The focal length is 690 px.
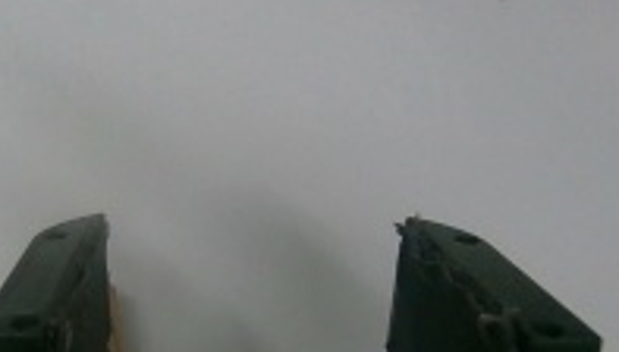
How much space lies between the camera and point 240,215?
0.164 meters

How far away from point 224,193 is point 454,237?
79 mm

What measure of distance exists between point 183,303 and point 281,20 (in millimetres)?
87

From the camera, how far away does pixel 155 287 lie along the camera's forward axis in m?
0.150

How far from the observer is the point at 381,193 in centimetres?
17.7

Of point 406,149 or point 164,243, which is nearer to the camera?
point 164,243

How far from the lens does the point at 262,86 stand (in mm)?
184

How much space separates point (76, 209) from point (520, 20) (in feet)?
0.458

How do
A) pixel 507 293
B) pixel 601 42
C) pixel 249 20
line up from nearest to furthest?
1. pixel 507 293
2. pixel 249 20
3. pixel 601 42

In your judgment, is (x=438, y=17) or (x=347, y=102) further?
(x=438, y=17)

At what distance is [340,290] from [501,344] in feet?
0.283

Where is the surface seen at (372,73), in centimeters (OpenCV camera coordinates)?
(1.6, -2.7, 19.4)

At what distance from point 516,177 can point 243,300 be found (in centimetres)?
8.1

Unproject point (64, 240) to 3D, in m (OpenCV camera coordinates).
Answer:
(-0.034, 0.009, 0.091)

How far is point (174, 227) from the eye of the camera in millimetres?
158

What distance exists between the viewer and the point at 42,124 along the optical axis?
0.163m

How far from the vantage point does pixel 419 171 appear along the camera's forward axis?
18.3 centimetres

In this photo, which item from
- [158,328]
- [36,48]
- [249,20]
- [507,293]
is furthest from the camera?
[249,20]

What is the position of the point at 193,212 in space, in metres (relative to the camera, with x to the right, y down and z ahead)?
(-0.028, 0.009, 0.162)

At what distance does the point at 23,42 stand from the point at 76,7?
0.018 m

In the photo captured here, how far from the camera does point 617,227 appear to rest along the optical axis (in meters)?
0.189

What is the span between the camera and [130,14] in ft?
0.607

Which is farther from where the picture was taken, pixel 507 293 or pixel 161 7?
pixel 161 7
